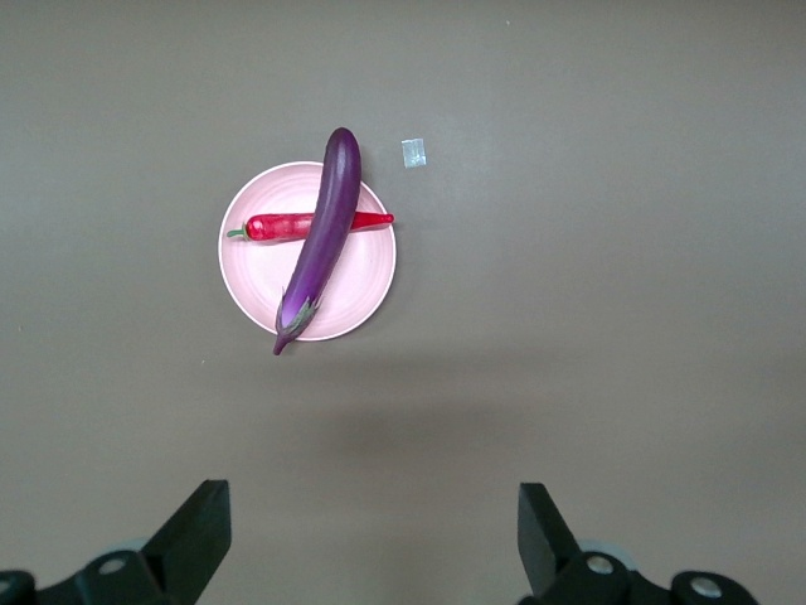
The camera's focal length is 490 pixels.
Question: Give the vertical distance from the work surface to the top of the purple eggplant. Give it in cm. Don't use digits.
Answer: Seven centimetres.

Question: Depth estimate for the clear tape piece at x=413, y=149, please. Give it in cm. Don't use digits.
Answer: Fifty-five centimetres.

